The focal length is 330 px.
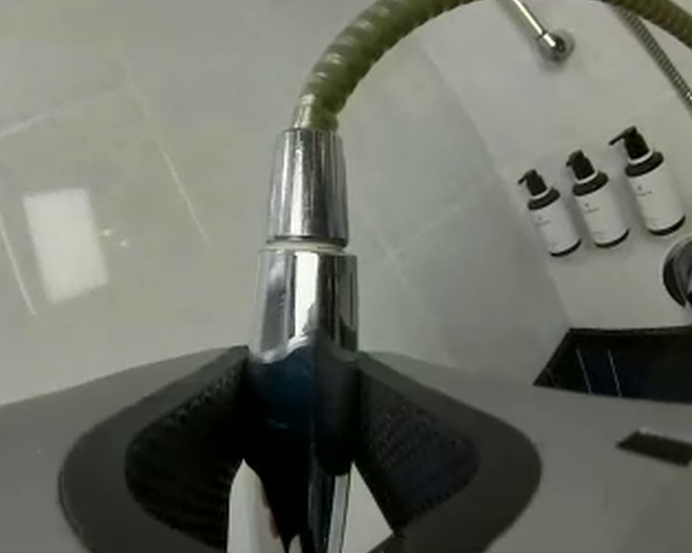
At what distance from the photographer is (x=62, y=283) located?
325 mm

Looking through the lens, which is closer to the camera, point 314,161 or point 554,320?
point 314,161

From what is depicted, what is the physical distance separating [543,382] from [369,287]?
0.47 metres

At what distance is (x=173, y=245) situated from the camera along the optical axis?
0.39m

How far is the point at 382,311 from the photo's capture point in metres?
0.52

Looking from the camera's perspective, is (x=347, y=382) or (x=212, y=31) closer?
(x=347, y=382)

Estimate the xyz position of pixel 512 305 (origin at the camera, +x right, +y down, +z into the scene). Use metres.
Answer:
(0.321, 0.066, 0.649)

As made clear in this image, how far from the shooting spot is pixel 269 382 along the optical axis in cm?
10.5

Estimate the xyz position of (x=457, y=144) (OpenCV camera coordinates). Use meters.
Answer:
(0.224, -0.246, 0.608)

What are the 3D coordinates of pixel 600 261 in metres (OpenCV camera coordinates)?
(0.492, -0.003, 0.594)

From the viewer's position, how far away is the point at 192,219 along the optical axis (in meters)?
0.40

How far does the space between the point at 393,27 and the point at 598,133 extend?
1.835 feet

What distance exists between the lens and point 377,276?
20.26 inches

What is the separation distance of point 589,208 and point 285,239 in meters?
0.57

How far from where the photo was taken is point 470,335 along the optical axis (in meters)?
0.59

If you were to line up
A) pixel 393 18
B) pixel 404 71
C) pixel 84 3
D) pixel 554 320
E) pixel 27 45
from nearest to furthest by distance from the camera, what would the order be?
1. pixel 393 18
2. pixel 27 45
3. pixel 84 3
4. pixel 404 71
5. pixel 554 320

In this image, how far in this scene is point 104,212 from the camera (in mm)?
345

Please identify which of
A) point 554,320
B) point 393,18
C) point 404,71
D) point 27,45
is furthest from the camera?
point 554,320

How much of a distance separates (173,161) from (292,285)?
385 mm

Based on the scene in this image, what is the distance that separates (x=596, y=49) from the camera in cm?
37.6

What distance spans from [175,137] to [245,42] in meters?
0.21

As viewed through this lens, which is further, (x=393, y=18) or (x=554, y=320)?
(x=554, y=320)

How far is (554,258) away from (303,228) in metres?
0.74
